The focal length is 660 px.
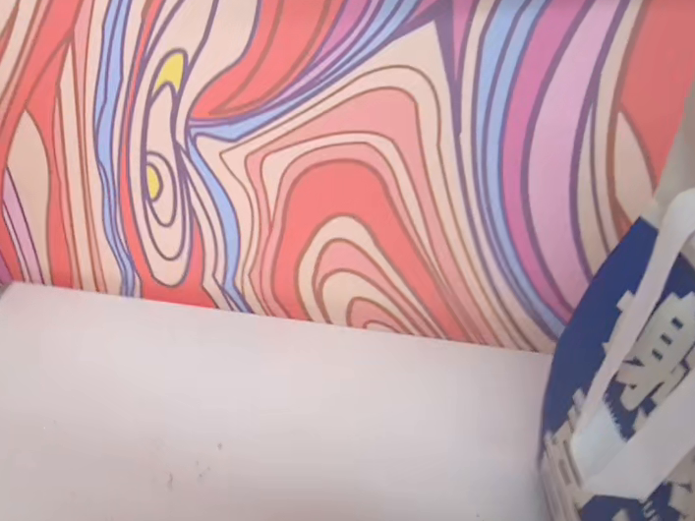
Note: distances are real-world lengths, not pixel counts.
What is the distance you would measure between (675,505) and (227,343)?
1.330 ft

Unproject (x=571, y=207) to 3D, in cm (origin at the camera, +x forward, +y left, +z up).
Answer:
(60.6, -15.5, 3.2)

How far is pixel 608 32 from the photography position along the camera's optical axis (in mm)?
540

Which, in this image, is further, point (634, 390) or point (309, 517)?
point (309, 517)

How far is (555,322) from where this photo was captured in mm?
661

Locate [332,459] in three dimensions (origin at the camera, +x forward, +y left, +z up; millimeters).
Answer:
(554, 12, -151)

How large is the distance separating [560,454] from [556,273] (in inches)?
7.95

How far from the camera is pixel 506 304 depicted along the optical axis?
659 millimetres

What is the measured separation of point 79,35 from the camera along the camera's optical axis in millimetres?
582

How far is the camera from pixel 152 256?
2.290ft

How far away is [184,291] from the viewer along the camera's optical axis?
0.717 metres

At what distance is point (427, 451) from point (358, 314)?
0.550 feet

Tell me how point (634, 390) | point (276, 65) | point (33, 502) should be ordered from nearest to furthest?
point (634, 390) → point (33, 502) → point (276, 65)

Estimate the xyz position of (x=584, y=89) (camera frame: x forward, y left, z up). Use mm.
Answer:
(561, -147, 104)

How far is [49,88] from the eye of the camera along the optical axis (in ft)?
2.009

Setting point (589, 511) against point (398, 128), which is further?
point (398, 128)

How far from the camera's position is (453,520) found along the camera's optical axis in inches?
20.30

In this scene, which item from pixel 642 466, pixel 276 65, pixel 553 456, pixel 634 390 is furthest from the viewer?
pixel 276 65

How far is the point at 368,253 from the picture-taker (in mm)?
655

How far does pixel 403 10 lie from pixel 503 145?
12.4cm

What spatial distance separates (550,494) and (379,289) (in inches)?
9.87

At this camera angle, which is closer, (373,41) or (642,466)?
(642,466)

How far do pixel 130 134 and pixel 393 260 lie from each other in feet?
0.881
